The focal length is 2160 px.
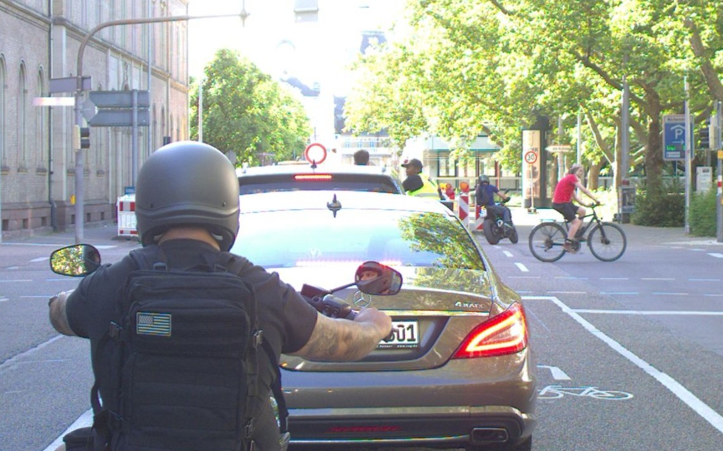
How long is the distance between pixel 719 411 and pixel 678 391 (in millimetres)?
1287

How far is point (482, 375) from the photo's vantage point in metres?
9.74

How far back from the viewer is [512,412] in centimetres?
980

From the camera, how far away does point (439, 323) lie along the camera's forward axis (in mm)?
9812

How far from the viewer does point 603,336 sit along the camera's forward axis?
20.6 metres

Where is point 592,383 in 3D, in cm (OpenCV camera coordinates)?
(172, 117, 1603)

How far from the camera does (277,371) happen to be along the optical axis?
5110 mm

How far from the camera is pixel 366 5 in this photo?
51738 millimetres

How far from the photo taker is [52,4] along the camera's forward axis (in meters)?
57.7

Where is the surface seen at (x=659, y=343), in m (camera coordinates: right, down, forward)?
(2.76, 1.09, 19.99)

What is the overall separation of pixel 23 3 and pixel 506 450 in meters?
44.3

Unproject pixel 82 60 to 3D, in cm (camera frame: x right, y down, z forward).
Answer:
(-787, -463, 6082)

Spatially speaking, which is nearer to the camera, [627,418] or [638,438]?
[638,438]

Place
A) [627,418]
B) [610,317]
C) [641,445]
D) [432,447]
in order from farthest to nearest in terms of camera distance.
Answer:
[610,317] > [627,418] > [641,445] > [432,447]

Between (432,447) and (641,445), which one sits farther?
(641,445)

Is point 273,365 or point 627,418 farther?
point 627,418

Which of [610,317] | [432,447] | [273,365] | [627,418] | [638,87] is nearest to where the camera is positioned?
[273,365]

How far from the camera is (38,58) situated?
55458mm

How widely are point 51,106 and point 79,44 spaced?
3704mm

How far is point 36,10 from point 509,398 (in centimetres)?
4659

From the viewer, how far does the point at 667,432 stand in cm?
1296

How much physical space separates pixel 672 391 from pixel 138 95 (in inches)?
1983

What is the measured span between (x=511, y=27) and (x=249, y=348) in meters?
71.4
